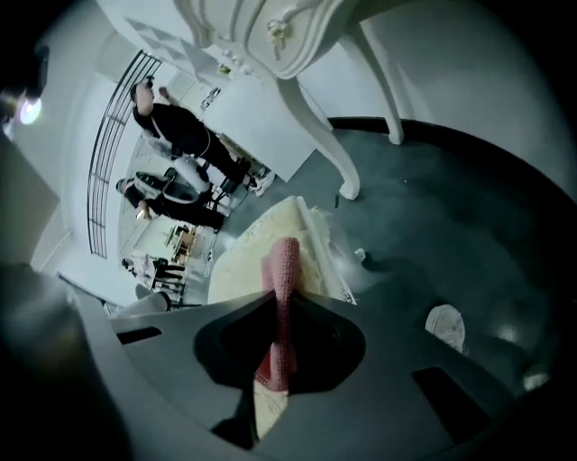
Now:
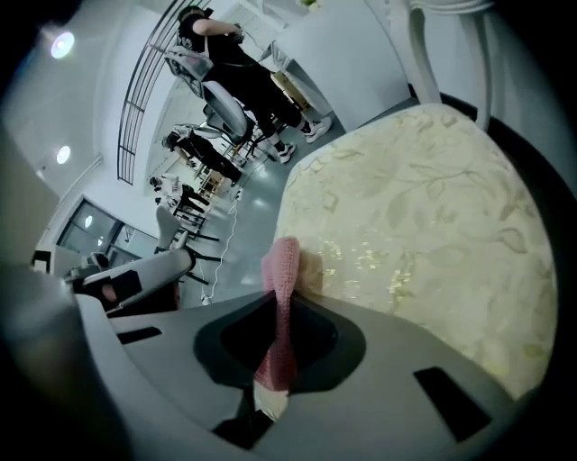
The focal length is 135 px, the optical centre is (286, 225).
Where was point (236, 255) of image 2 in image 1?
hidden
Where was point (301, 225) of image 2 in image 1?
hidden
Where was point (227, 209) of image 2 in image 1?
[203, 272]
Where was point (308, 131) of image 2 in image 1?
[255, 185]
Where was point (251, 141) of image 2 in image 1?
[213, 201]
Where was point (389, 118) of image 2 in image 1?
[247, 231]
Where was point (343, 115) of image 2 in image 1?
[278, 168]
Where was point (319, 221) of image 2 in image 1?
hidden
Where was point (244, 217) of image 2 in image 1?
hidden
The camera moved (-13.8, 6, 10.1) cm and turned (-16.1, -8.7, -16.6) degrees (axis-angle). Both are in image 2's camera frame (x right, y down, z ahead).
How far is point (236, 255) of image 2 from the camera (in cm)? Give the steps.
Match in image 1: hidden, so can't triangulate
Depth by eye ≈ 113.1 cm
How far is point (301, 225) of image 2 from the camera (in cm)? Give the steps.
Match in image 1: hidden, so can't triangulate
Depth by eye ≈ 13.6 cm
